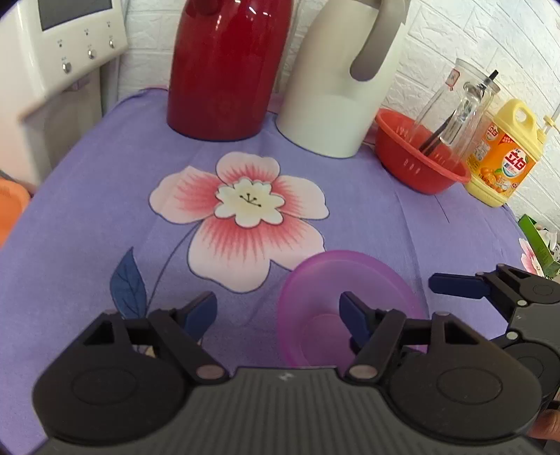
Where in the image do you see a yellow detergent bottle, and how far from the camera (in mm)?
(504, 154), 358 mm

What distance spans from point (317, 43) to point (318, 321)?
0.942 ft

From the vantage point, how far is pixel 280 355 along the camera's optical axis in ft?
0.504

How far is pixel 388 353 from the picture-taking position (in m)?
0.066

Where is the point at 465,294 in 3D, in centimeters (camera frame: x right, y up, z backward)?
(14.5, -5.0, -17.5)

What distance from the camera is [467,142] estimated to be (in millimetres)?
318

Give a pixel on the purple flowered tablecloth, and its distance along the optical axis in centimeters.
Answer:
[87, 217], 16.7 centimeters

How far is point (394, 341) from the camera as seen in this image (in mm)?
74

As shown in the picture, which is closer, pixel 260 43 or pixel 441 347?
pixel 441 347

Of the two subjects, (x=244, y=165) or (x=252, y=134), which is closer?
(x=244, y=165)

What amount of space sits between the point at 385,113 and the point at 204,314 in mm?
396

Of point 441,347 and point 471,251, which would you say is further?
point 471,251

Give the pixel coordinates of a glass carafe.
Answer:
(459, 104)

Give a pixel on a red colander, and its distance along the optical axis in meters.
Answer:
[420,157], 0.294 meters

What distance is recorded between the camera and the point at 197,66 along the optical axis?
227 mm

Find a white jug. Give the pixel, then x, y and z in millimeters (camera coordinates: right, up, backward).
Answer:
(335, 81), at (53, 171, -255)

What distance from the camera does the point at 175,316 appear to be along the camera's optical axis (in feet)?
0.321

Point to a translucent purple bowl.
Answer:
(335,298)

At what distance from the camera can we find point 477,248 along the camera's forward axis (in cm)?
31.7

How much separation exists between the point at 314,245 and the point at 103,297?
0.171 metres

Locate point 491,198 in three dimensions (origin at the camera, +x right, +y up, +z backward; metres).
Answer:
(0.433, 0.073, -0.431)

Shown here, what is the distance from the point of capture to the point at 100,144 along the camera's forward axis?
0.739ft

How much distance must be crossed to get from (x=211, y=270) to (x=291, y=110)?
0.234 meters
